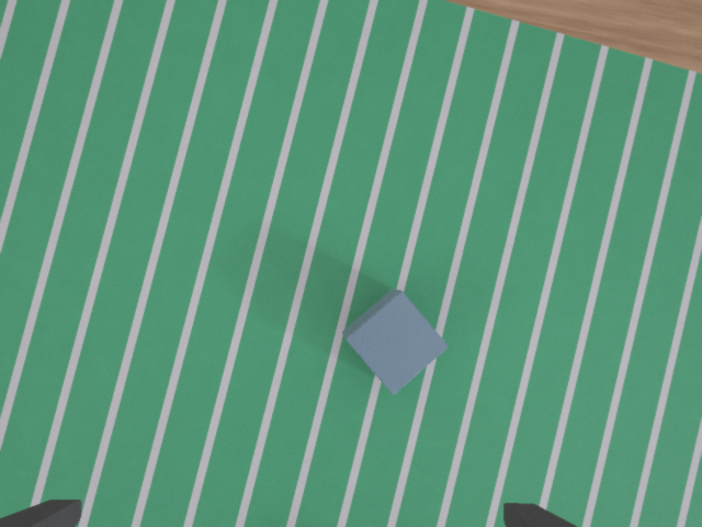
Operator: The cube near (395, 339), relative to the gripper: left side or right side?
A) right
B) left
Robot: A)
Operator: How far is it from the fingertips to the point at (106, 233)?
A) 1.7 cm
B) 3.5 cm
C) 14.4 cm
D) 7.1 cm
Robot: C)
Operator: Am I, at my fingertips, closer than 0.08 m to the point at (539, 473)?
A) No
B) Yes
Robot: A)
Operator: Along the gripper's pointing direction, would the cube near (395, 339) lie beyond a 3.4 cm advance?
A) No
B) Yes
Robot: B)
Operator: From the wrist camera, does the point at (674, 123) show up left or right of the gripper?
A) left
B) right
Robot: B)
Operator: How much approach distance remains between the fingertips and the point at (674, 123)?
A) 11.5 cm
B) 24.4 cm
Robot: A)
